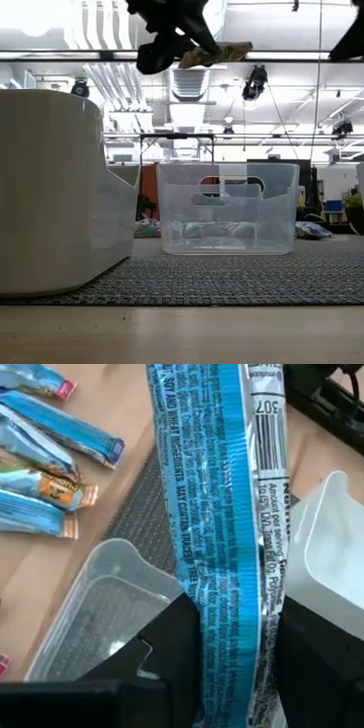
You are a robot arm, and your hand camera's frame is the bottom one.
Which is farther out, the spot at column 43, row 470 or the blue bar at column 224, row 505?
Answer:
Of the pair the spot at column 43, row 470 and the blue bar at column 224, row 505, the one farther out is the spot at column 43, row 470.
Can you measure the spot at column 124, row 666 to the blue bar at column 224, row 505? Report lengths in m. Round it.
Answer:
The real-world distance between the spot at column 124, row 666 and the blue bar at column 224, row 505 is approximately 0.04 metres.
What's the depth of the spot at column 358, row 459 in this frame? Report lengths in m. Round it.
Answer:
The spot at column 358, row 459 appears at a camera distance of 0.52 metres.
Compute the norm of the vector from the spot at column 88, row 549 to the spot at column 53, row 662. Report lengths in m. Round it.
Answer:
The segment joining the spot at column 88, row 549 and the spot at column 53, row 662 has a length of 0.11 metres.
